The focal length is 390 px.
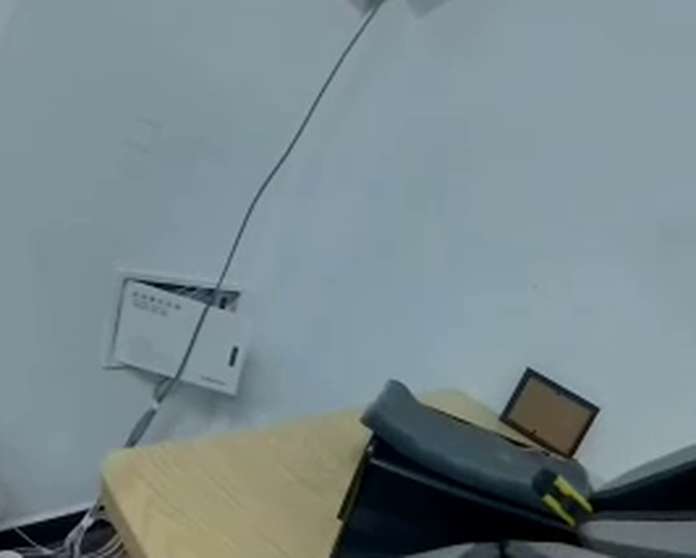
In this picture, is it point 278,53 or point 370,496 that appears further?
point 278,53

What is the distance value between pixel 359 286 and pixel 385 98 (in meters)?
0.46

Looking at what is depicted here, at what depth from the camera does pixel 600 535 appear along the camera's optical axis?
13.5 centimetres

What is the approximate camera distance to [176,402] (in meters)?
0.98

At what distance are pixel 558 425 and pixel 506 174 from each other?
0.49 meters

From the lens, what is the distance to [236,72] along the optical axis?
83.4 cm

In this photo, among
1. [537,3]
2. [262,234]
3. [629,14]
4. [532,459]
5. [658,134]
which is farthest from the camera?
[262,234]

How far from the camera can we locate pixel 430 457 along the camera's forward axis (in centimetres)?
30.4

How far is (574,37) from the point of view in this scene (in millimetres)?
667

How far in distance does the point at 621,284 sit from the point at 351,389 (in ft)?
2.03

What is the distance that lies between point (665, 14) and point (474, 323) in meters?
0.74

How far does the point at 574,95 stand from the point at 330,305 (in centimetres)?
69.9

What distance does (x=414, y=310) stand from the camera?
2.675 feet

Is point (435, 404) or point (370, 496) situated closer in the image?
point (370, 496)

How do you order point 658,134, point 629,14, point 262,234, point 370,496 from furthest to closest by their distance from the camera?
1. point 262,234
2. point 629,14
3. point 658,134
4. point 370,496

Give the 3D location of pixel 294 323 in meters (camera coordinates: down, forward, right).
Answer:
(0.112, 1.053, -0.139)

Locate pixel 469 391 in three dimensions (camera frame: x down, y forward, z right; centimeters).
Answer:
(21.5, 70.8, 22.4)

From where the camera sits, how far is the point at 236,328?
2.999ft

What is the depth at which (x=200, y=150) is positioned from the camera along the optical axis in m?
0.86

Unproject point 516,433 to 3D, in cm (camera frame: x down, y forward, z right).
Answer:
(26.9, 60.4, 28.1)

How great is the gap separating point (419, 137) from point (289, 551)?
82.1cm

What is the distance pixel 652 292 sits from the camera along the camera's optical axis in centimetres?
50.9

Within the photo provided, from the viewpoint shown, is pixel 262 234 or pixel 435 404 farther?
pixel 262 234
